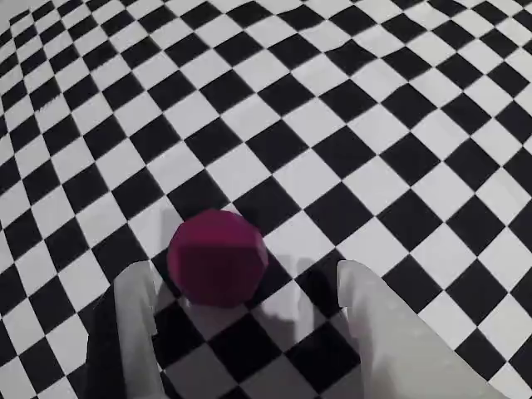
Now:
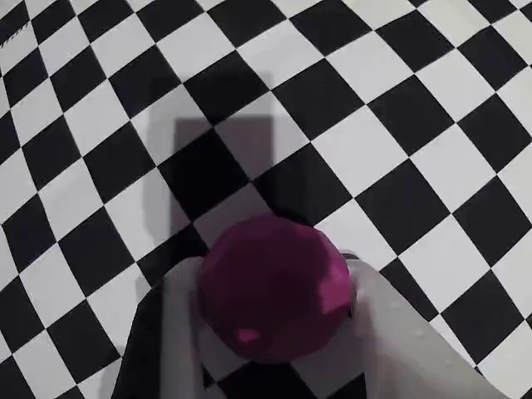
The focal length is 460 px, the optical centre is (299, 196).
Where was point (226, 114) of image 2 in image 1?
[214, 159]
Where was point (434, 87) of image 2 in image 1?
[361, 132]
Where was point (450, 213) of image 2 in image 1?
[374, 215]
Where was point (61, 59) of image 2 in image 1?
[90, 123]
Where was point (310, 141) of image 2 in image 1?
[272, 174]
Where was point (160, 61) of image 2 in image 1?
[166, 124]
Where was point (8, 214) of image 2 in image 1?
[51, 232]
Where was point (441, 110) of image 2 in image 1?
[366, 147]
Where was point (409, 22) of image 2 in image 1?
[344, 89]
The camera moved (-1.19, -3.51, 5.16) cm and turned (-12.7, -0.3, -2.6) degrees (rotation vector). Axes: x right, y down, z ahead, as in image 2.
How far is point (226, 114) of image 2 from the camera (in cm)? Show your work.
Match in image 1: (214, 159)
Lens distortion: small
Corrected for the turn = (214, 159) rotated by (12.7, 0.3, 2.6) degrees = (217, 49)
Disparity in y = 49 - 114 = -65 px
Pixels from centre = 49 - 196 = -147 px
Depth = (focal length × move down - pixels from centre × move ahead) / disparity = (460 × (-3.51) - (-147) × 5.16) / (-65) = (-1614.6 - (-758.52)) / (-65) = -856.08 / (-65) = 13.2 cm
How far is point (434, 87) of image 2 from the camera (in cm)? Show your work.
Match in image 1: (361, 132)
Lens distortion: too large to triangulate
Depth ≈ 13.4 cm
